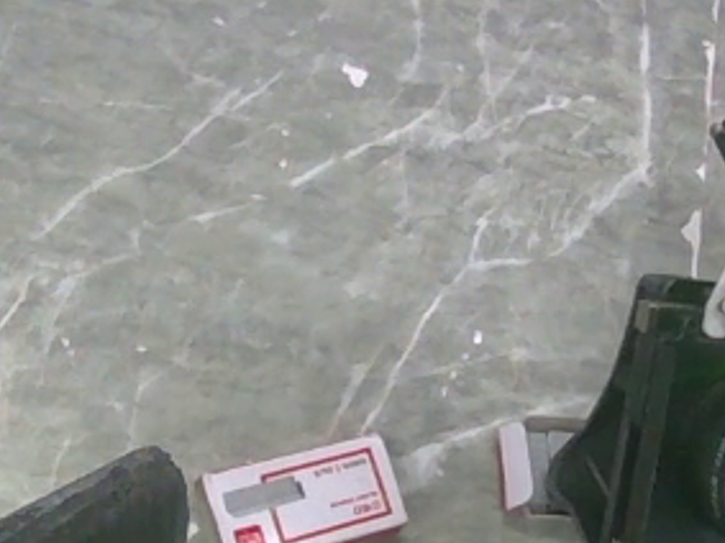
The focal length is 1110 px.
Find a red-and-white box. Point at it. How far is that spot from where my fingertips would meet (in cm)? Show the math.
Where the fingertips would meet: at (474, 477), depth ≈ 14.9 cm
Red-and-white box: at (301, 505), depth ≈ 39.9 cm
Forward = object depth - fingertip depth = 39.9 - 14.9 = 25.0 cm
Right of the fingertips ≈ -7.3 cm
Down from the fingertips ≈ 4.0 cm
Distance = √(forward² + right² + down²) = √(25.0² + (-7.3)² + 4.0²) = 26.3 cm
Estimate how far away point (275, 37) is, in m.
0.496
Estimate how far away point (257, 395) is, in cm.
42.6
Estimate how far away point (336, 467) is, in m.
0.410
